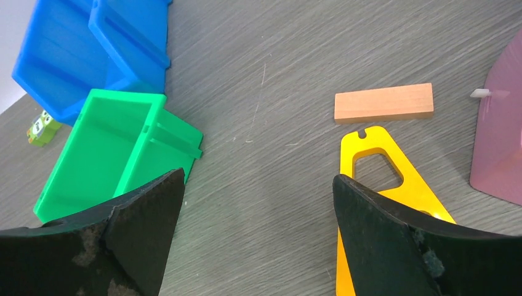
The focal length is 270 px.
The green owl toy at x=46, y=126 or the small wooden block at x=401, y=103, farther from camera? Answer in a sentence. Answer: The more distant is the green owl toy.
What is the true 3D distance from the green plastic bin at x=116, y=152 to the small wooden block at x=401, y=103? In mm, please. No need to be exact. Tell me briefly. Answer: 311mm or so.
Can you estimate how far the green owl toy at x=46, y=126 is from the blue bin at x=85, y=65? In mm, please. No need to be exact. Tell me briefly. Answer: Close to 136mm.
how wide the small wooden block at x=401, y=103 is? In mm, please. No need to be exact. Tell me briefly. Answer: Around 28mm, I'd say.
